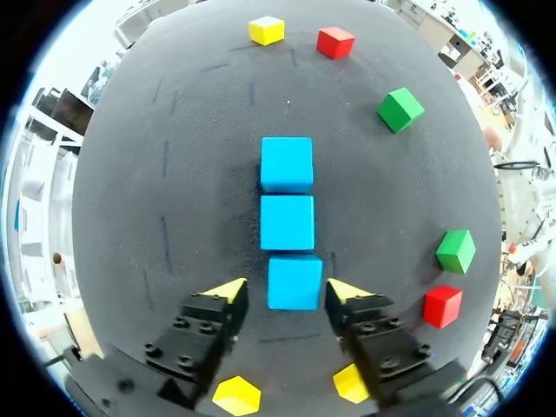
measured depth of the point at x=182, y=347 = 4.4 centimetres
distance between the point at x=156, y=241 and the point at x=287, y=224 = 11.4 centimetres
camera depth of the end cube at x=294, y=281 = 9.5 centimetres
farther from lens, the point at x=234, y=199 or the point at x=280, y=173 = The point at x=234, y=199
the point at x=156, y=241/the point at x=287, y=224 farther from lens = The point at x=156, y=241
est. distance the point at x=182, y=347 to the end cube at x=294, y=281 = 6.6 centimetres
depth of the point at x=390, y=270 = 12.7 centimetres
